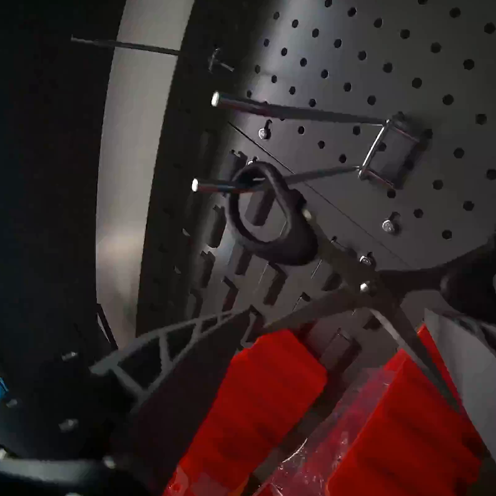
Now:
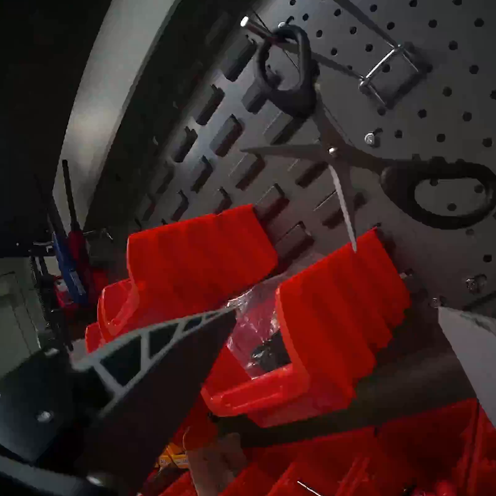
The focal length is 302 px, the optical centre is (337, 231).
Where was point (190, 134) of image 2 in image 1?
[207, 258]
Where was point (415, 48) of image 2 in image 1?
[407, 117]
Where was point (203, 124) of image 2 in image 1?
[216, 246]
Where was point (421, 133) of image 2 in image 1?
[444, 205]
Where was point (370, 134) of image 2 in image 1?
[386, 221]
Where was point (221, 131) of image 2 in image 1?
[234, 253]
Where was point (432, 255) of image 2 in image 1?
out of view
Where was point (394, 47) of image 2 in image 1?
[382, 125]
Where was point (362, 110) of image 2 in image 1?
[370, 199]
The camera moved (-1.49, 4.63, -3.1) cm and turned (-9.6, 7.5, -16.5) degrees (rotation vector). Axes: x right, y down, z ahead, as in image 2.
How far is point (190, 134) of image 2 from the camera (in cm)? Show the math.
In image 1: (207, 258)
Lens distortion: too large to triangulate
Depth ≈ 38.6 cm
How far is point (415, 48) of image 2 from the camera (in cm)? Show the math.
In image 1: (407, 117)
Lens distortion: too large to triangulate
Depth ≈ 23.3 cm
